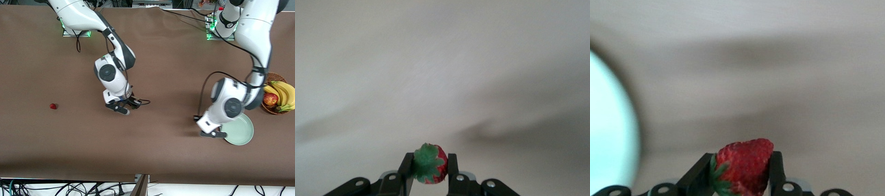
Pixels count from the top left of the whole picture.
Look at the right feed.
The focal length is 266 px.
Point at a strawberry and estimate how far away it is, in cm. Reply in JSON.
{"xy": [742, 169], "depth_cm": 13.3}
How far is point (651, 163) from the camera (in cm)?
25.2
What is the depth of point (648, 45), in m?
0.235
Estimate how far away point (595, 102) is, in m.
0.231
